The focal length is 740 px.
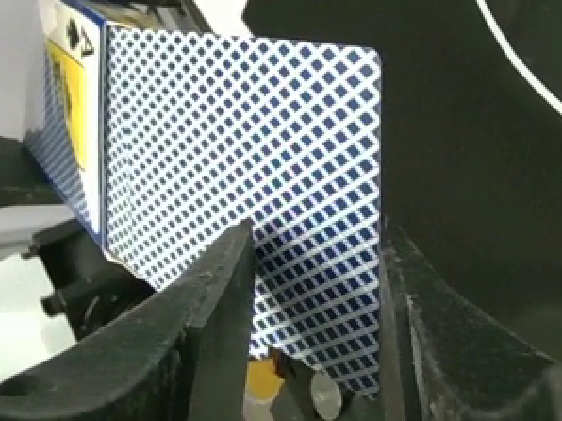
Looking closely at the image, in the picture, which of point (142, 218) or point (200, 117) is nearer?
point (200, 117)

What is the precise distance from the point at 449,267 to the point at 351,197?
24.0cm

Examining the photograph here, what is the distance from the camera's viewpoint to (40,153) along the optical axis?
264 mm

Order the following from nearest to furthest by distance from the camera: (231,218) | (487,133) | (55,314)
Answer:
(231,218) → (487,133) → (55,314)

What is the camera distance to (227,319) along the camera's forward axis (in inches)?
4.36

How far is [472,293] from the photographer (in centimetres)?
35.7

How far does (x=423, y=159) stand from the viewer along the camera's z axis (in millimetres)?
378

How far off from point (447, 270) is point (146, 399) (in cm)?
31.4

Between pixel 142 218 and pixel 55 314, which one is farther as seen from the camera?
pixel 55 314

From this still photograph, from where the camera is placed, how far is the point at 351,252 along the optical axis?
0.475ft

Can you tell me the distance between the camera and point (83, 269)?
42.2cm

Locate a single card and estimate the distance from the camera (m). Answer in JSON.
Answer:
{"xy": [246, 176], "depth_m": 0.162}

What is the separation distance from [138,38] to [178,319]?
0.103m

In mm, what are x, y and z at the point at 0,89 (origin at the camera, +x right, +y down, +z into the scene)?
(-243, -106, 658)

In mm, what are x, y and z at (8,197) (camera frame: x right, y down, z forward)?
(-89, -5, 251)

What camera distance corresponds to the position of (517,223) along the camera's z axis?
1.078 ft

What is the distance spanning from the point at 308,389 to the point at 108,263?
0.492 ft

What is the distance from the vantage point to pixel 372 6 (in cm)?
39.9
